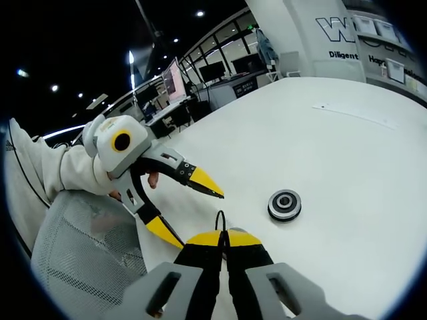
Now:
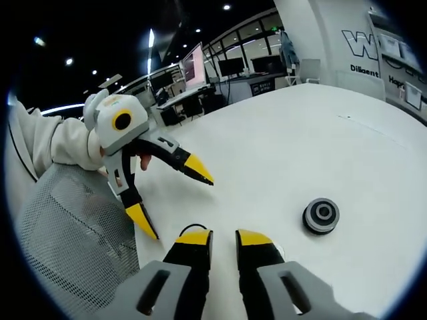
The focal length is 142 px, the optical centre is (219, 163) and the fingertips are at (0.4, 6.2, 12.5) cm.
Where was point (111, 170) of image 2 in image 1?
[123, 191]
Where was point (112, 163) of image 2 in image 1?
[122, 184]
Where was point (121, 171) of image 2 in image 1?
[134, 189]
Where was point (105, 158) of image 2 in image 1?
[114, 181]
